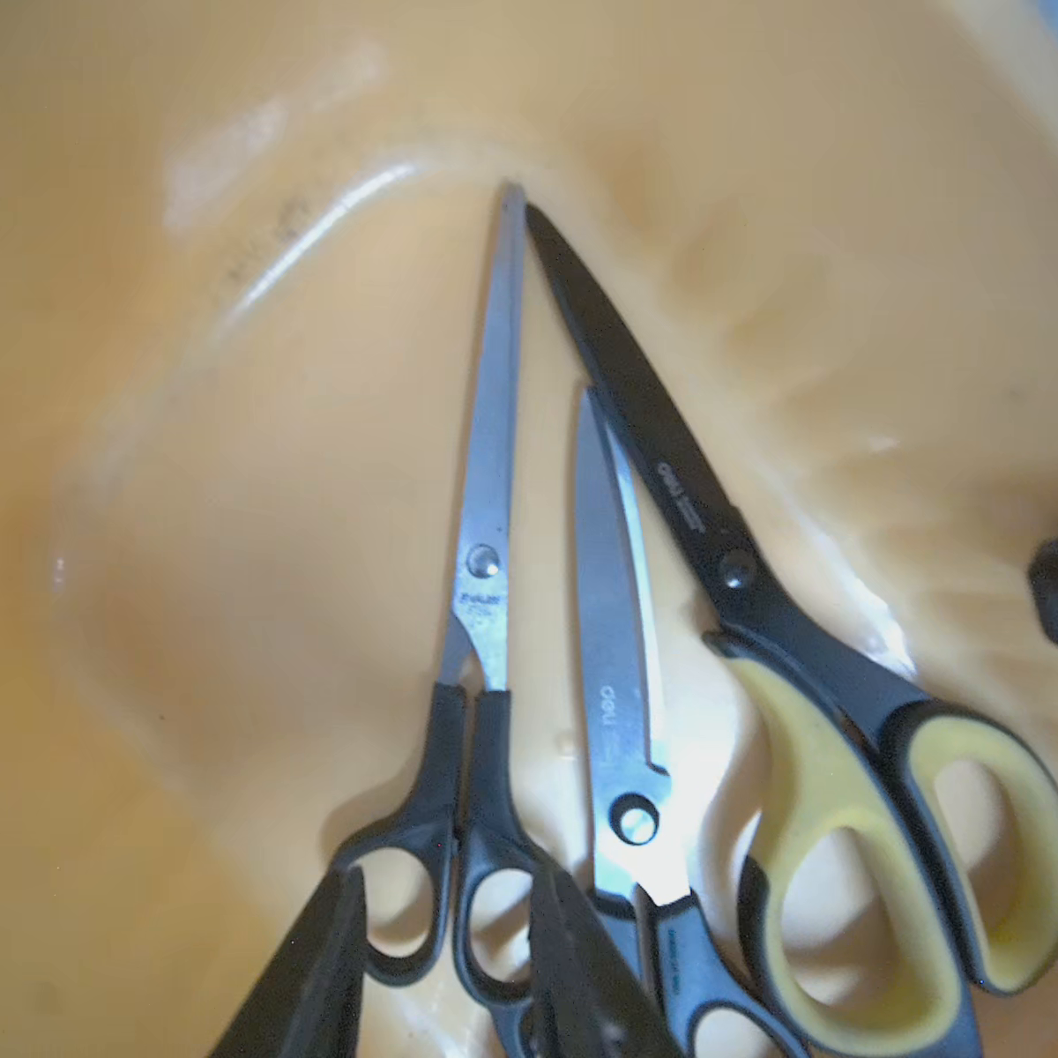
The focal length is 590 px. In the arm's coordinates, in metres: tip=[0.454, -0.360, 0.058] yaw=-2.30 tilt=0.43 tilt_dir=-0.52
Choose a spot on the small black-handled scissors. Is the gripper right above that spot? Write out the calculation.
Small black-handled scissors: at (458, 828)
Spot straight below the gripper: (474, 782)
Offset right in the picture ≈ -0.004 m
Offset up in the picture ≈ -0.010 m
Picture right, in the arm's axes = (cos(yaw), sin(yaw)) = (cos(-2.30), sin(-2.30)) = (-0.666, -0.746)
Picture up, in the arm's axes = (-sin(yaw), cos(yaw)) = (0.746, -0.666)
Move = offset right × picture right + offset up × picture up = -0.004 × (-0.666, -0.746) + (-0.010) × (0.746, -0.666) = (-0.005, 0.010) m
Target = tip + move = (0.454, -0.360) + (-0.005, 0.010) = (0.449, -0.350) m
Distance to move = √((-0.005)² + 0.010²) = 0.011 m
Lined up (within 0.02 m)? 0.011 < 0.02, so yes
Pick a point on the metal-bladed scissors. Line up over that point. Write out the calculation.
Metal-bladed scissors: at (864, 740)
Spot straight below the gripper: (474, 782)
Offset right in the picture ≈ 0.080 m
Offset up in the picture ≈ 0.010 m
Picture right, in the arm's axes = (cos(yaw), sin(yaw)) = (cos(-2.30), sin(-2.30)) = (-0.666, -0.746)
Picture up, in the arm's axes = (-sin(yaw), cos(yaw)) = (0.746, -0.666)
Move = offset right × picture right + offset up × picture up = 0.080 × (-0.666, -0.746) + 0.010 × (0.746, -0.666) = (-0.046, -0.066) m
Target = tip + move = (0.454, -0.360) + (-0.046, -0.066) = (0.408, -0.426) m
Distance to move = √((-0.046)² + (-0.066)²) = 0.080 m
Lined up before the move (within 0.02 m)? 0.080 ≥ 0.02, so no
